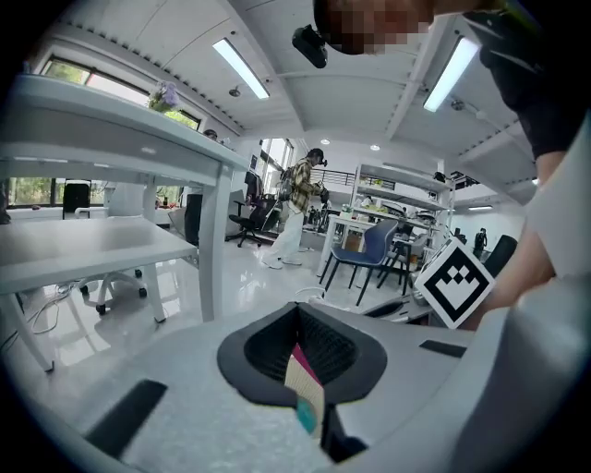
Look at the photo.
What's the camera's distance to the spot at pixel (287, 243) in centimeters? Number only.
172
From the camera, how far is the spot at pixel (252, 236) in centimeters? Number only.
263
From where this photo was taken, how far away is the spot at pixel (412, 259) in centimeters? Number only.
160
